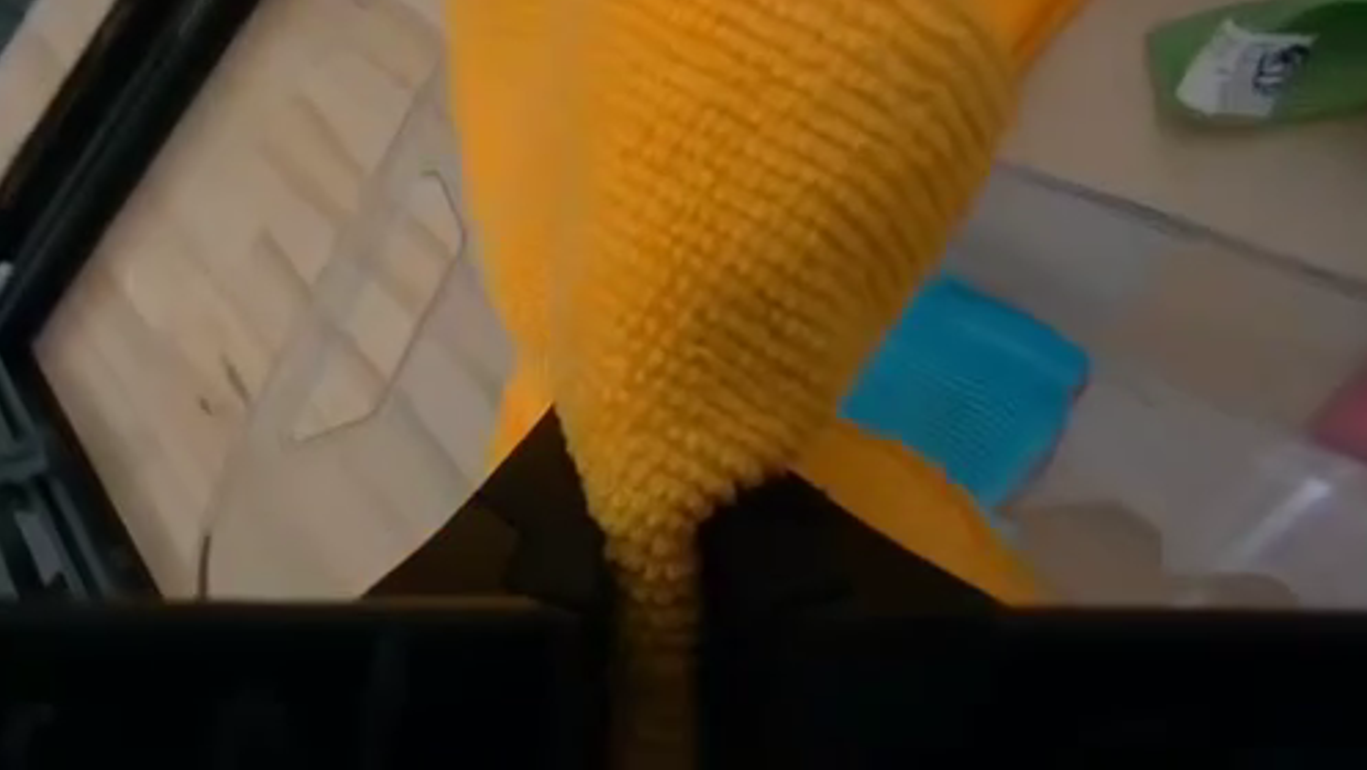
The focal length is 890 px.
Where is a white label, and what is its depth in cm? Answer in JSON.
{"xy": [1244, 67], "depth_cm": 19.5}
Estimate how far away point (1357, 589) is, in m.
0.179
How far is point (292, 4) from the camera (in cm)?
40.1
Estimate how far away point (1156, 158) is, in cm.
21.8
